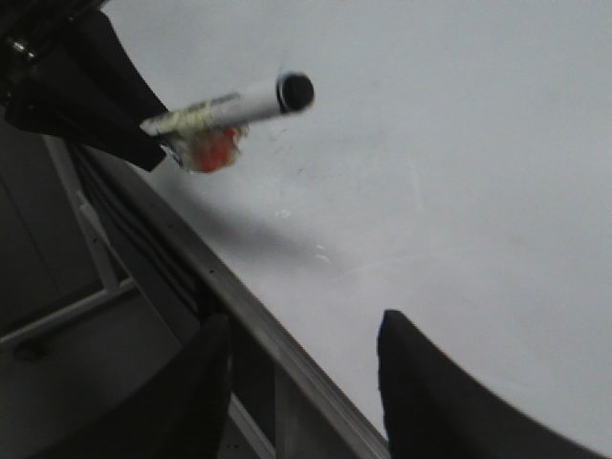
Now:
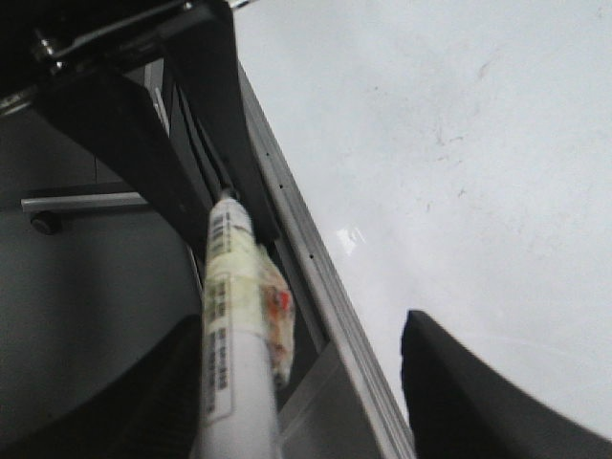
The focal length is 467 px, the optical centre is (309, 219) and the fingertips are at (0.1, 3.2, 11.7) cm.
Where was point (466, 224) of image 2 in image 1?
[310, 193]
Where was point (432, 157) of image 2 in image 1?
[270, 153]
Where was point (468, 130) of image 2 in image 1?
[287, 123]
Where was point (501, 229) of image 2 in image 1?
[335, 186]
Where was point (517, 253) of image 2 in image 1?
[351, 199]
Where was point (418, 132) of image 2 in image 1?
[255, 138]
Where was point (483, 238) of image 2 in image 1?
[326, 199]
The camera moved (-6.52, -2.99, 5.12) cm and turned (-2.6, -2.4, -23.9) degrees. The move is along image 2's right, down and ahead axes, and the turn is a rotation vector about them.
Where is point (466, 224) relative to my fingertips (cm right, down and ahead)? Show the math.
Match in image 1: (310, 193)
Lens distortion: small
With the camera's turn undone = (310, 193) rotated by (2.6, 2.4, 23.9) degrees = (344, 179)
Parallax in x = 344 − 466 = -122 px
Pixels from centre = 344 − 309 = 35 px
Depth = (focal length × move right − pixels from centre × move ahead) ÷ parallax = (467 × (-6.52) − 35 × 5.12) ÷ (-122) = (-3044.84 − 179.2) ÷ (-122) = -3224.04 ÷ (-122) = 26.4 cm
Right of the camera = (x − centre x) × depth ÷ focal length = (466 − 309) × 26.4 ÷ 467 = 8.9 cm
Down from the camera = (y − centre y) × depth ÷ focal length = (224 − 219) × 26.4 ÷ 467 = 0.3 cm
Offset = (right, down, depth) − fingertips = (8.9, 0.3, 26.4) − (0.1, 3.2, 11.7) = (8.8, -2.9, 14.7) cm
Would closing now pinch that exact spot? no
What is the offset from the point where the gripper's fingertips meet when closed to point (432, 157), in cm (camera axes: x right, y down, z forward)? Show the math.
Match in image 1: (270, 153)
Lens distortion: small
With the camera's turn undone = (270, 153) rotated by (2.6, 2.4, 23.9) degrees = (323, 126)
Parallax in x = 323 − 432 = -109 px
Pixels from centre = 323 − 309 = 14 px
Depth = (focal length × move right − pixels from centre × move ahead) ÷ parallax = (467 × (-6.52) − 14 × 5.12) ÷ (-109) = (-3044.84 − 71.68) ÷ (-109) = -3116.52 ÷ (-109) = 28.6 cm
Right of the camera = (x − centre x) × depth ÷ focal length = (432 − 309) × 28.6 ÷ 467 = 7.5 cm
Down from the camera = (y − centre y) × depth ÷ focal length = (157 − 219) × 28.6 ÷ 467 = -3.8 cm
Offset = (right, down, depth) − fingertips = (7.5, -3.8, 28.6) − (0.1, 3.2, 11.7) = (7.4, -7.0, 16.9) cm
Would closing now pinch that exact spot? no
